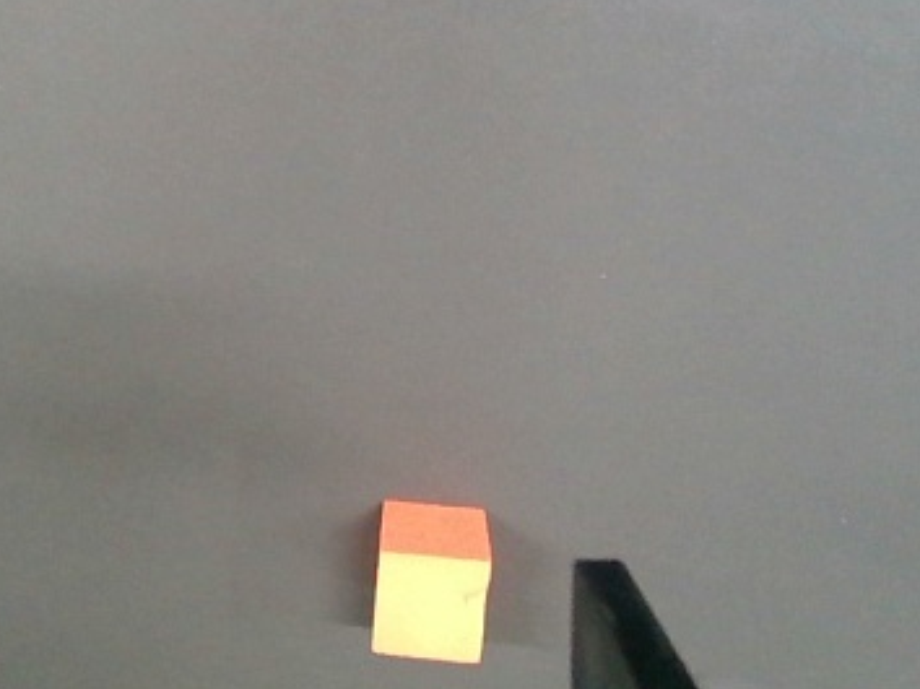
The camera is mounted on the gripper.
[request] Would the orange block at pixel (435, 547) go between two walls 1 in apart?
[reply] No
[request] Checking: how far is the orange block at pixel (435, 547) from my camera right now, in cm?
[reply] Approximately 55.0 cm.
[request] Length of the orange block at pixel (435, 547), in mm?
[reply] Estimated 83 mm.
